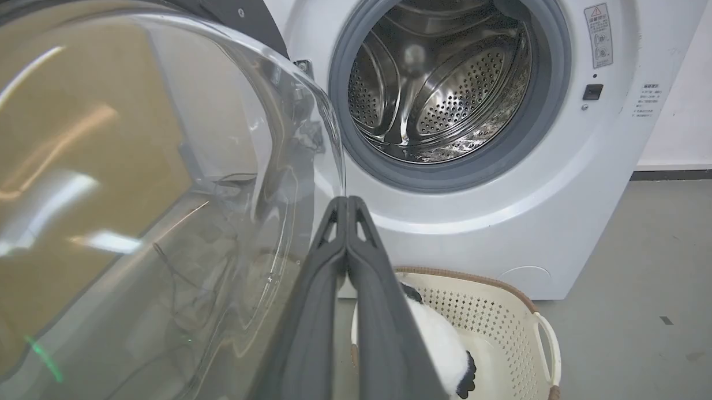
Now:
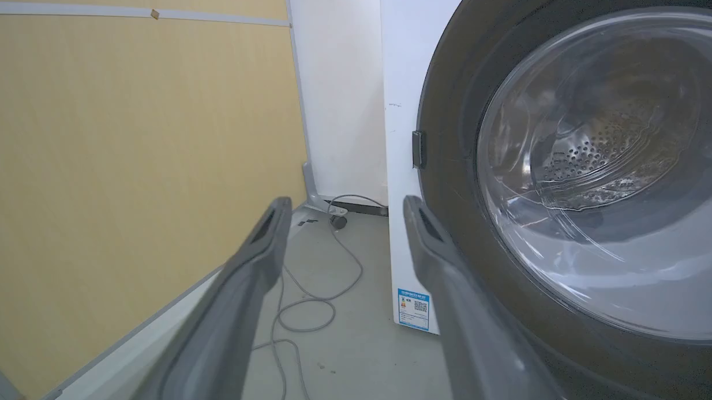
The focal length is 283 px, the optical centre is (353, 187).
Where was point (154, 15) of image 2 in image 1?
out of view
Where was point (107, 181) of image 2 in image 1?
out of view
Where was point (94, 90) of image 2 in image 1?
out of view
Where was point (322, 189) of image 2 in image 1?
[208, 170]
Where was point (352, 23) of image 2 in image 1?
out of view
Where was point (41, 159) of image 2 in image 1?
out of view
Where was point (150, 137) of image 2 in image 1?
out of view
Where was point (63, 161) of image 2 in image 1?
out of view
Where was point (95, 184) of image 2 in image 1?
out of view
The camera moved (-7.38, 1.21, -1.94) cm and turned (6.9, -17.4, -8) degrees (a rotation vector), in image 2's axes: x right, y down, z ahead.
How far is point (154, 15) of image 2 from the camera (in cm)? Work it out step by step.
In image 1: out of view, so can't triangulate
Depth ≈ 60.8 cm
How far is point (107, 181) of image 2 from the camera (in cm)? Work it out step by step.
In image 1: out of view, so can't triangulate
Depth ≈ 57.9 cm
